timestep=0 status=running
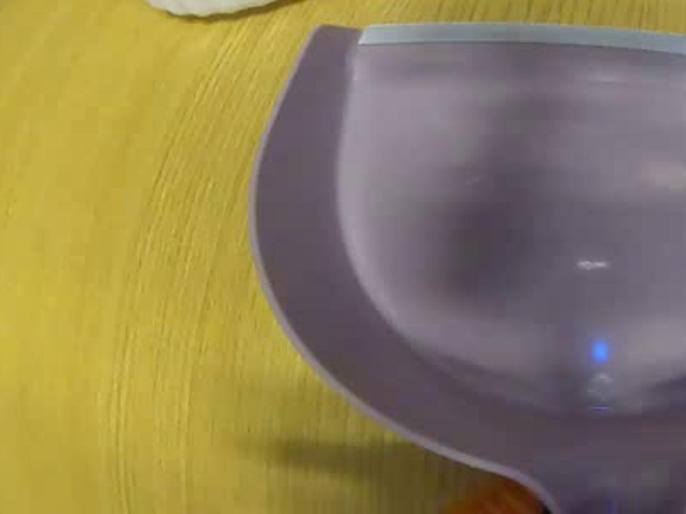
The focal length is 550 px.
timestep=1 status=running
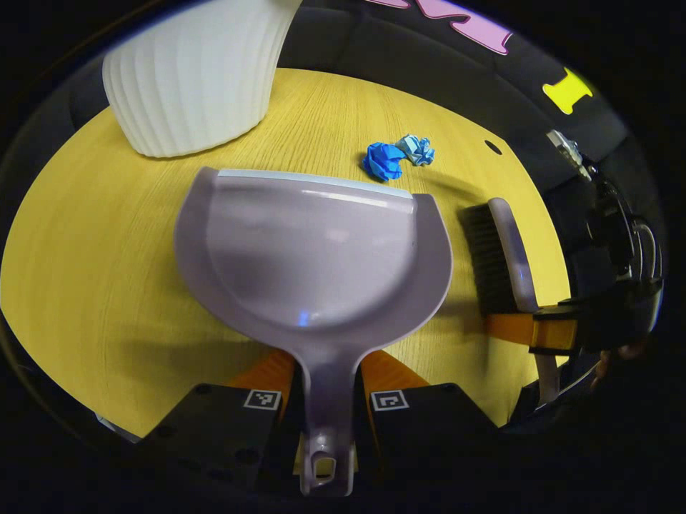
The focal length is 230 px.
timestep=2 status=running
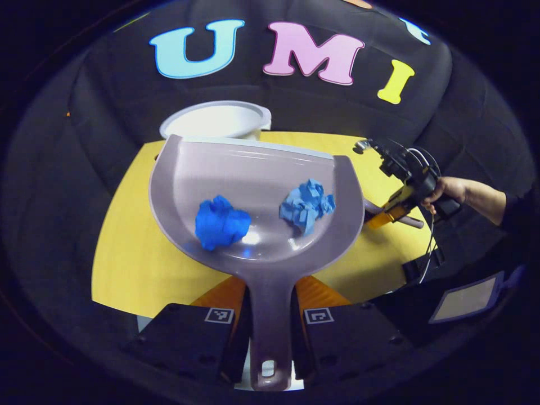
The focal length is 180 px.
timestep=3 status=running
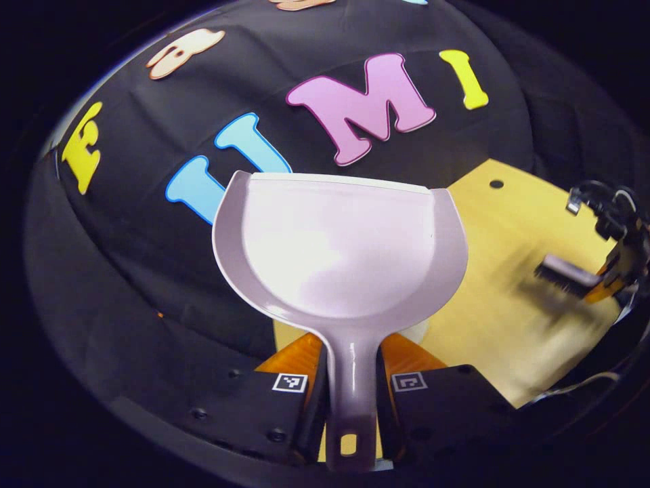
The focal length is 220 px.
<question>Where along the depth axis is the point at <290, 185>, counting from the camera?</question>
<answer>Approximately 6.5 in.</answer>
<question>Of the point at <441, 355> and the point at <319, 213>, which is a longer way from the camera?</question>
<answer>The point at <441, 355>.</answer>
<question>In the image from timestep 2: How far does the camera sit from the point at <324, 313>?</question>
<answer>Approximately 2.7 in.</answer>
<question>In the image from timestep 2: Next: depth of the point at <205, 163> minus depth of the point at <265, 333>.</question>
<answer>Approximately 3.2 in.</answer>
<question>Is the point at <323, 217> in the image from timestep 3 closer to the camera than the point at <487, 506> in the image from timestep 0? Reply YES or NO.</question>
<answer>NO.</answer>
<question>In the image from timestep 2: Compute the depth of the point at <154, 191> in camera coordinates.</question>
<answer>Approximately 4.7 in.</answer>
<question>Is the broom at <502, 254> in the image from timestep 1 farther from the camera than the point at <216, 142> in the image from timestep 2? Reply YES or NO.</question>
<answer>YES.</answer>
